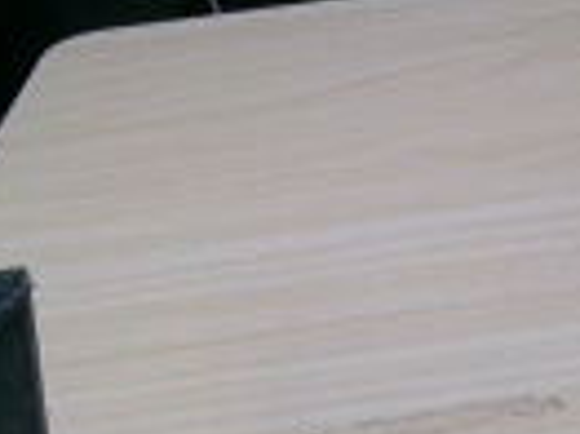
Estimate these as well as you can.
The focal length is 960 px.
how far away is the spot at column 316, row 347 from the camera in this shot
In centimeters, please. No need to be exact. around 24 centimeters
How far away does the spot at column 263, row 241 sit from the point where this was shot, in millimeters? around 294 millimeters
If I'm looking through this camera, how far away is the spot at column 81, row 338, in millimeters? around 265 millimeters
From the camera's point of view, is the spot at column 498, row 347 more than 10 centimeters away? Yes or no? yes
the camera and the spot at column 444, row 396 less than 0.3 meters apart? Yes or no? yes
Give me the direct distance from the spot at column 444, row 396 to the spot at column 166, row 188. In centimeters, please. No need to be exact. around 15 centimeters
